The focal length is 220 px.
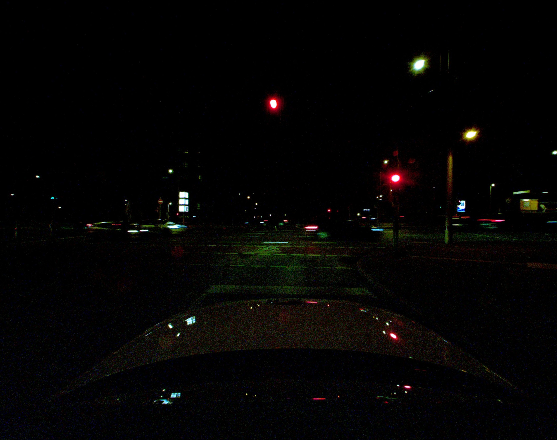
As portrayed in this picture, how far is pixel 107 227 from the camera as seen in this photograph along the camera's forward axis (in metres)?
16.4

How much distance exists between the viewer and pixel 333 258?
27.0 ft

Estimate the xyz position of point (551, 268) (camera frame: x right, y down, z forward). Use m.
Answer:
(6.93, 1.22, 5.52)

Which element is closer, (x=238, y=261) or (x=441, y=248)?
(x=238, y=261)

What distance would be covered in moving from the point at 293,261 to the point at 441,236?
1312 cm

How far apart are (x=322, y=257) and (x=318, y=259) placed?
2.01 ft

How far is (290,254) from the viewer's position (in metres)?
9.12

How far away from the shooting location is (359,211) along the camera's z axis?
6111 centimetres

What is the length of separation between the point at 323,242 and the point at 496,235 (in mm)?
12387

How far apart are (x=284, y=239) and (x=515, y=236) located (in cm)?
1495

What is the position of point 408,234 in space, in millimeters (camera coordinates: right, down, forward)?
(10083, 1110, 16961)

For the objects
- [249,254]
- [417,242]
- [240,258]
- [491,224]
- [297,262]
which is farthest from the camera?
[491,224]

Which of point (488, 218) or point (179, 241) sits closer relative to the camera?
point (179, 241)

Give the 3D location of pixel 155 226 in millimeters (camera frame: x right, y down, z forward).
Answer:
(-10794, 572, 19350)

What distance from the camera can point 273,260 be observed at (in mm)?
7784

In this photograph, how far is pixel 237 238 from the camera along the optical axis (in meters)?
15.9

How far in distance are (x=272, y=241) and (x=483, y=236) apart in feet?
46.6

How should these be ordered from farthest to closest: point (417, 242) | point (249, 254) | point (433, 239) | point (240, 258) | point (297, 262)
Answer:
point (433, 239) → point (417, 242) → point (249, 254) → point (240, 258) → point (297, 262)

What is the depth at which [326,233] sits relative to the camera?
48.0ft

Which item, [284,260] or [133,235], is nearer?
[284,260]

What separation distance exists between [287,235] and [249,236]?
10.3 feet

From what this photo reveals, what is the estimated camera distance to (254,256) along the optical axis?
866 centimetres

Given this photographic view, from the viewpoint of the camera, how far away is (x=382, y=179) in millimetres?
49887
